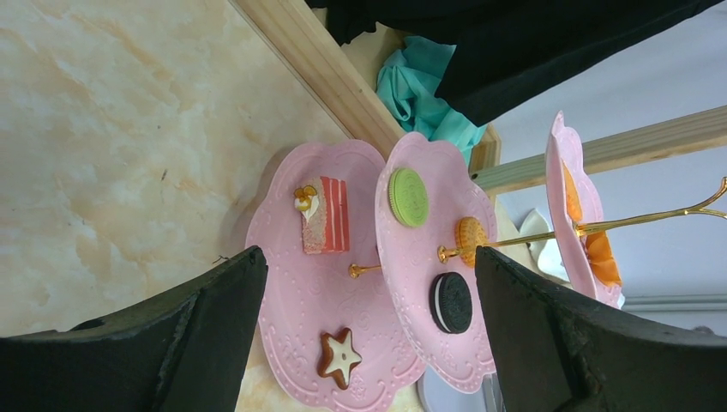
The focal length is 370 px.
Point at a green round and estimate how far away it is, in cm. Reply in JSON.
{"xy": [407, 196], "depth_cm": 26.9}
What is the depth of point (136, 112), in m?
0.24
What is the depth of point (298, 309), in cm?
30.7
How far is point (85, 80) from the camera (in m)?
0.23
